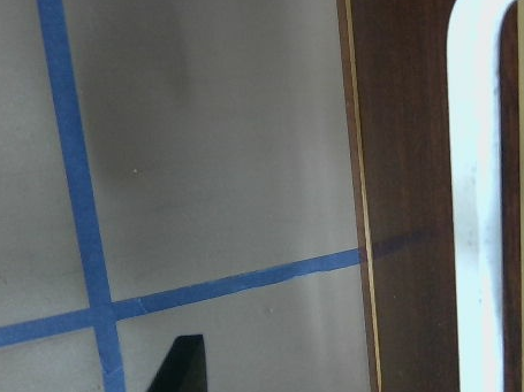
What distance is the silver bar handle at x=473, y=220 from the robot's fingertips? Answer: about 2.0 inches
